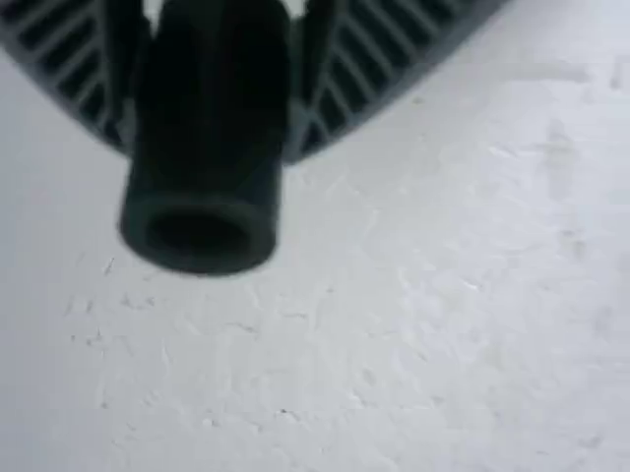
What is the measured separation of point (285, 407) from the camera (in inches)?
11.62

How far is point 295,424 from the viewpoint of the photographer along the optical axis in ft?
0.965

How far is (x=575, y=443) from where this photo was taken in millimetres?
282

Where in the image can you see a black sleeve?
(202, 211)
